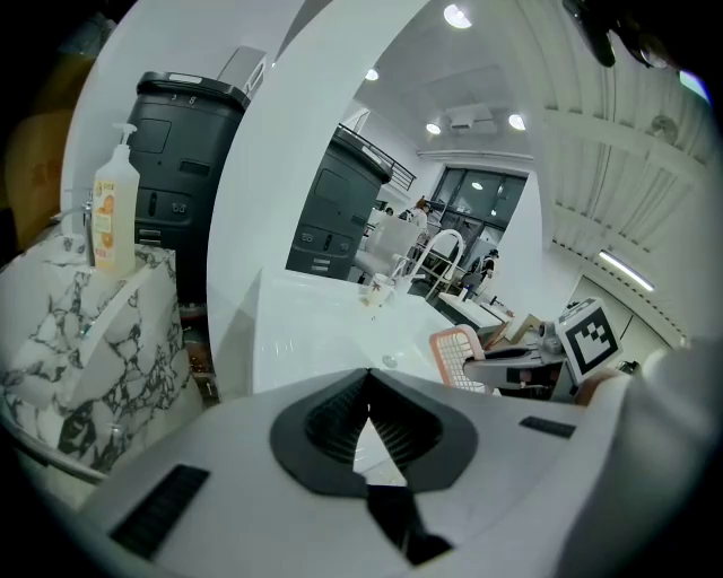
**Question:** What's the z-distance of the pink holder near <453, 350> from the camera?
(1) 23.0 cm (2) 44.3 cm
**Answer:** (1) 23.0 cm

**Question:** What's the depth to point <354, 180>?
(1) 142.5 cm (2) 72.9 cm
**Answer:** (2) 72.9 cm

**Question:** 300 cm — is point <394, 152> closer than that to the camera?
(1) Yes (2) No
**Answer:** (2) No

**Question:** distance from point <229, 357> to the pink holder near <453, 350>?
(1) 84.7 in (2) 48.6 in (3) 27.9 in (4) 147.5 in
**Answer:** (3) 27.9 in

